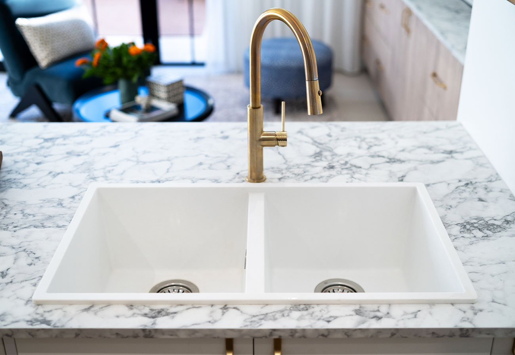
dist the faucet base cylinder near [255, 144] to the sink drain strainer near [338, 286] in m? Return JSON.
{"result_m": 0.39}
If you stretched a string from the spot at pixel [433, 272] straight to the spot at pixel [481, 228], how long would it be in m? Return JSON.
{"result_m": 0.14}
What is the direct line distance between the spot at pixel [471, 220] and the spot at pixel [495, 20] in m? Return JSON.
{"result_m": 0.53}
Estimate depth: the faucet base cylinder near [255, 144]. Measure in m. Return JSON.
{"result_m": 1.91}
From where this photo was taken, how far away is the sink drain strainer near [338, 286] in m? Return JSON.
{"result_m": 1.94}
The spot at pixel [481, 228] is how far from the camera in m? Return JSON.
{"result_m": 1.79}
